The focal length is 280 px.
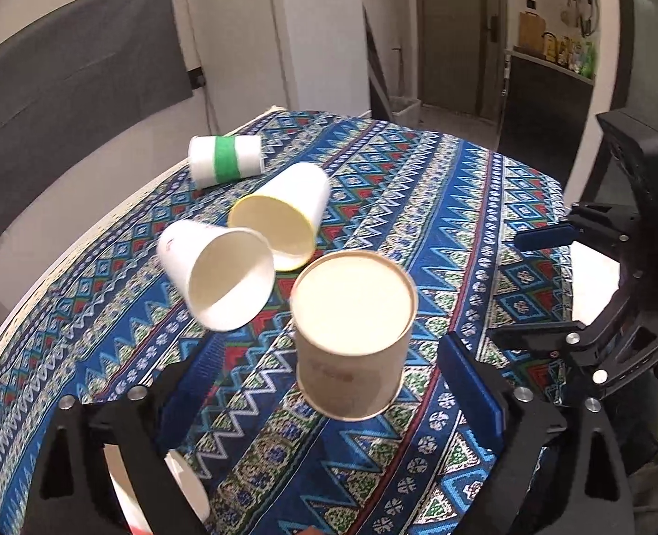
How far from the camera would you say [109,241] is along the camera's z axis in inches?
11.77

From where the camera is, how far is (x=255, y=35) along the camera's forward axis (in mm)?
663

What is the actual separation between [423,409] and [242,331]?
140mm

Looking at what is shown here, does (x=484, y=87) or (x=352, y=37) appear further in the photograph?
(x=484, y=87)

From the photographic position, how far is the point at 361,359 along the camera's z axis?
100mm

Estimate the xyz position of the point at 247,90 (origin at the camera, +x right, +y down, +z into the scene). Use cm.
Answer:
(-29.6, -63.4, 85.2)

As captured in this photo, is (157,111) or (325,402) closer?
(325,402)

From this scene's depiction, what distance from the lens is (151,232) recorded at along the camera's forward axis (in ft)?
1.00

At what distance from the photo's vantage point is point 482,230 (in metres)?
0.26

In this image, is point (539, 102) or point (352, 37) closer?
point (352, 37)

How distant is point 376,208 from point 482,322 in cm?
15.7

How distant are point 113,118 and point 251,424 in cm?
108.6

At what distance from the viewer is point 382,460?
0.14m

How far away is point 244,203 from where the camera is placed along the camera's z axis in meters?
0.20

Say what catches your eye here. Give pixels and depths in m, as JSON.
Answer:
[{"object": "white fridge", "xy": [293, 34], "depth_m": 0.628}, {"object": "brown paper cup", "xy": [353, 339], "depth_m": 0.102}]

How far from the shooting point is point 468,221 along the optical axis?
0.878 feet

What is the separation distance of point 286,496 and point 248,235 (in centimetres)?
17.0

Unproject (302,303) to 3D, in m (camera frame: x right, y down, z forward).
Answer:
(-0.011, 0.015, 0.113)
